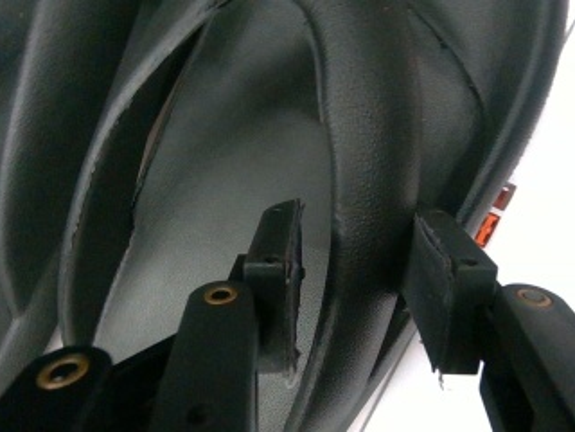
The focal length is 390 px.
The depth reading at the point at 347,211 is 0.088 meters.
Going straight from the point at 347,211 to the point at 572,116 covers 0.281 meters.
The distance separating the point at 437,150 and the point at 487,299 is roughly 0.053 meters.
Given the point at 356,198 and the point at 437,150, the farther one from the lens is the point at 437,150.
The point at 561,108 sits 0.275 meters from the camera.
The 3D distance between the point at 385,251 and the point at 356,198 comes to 0.015 meters.
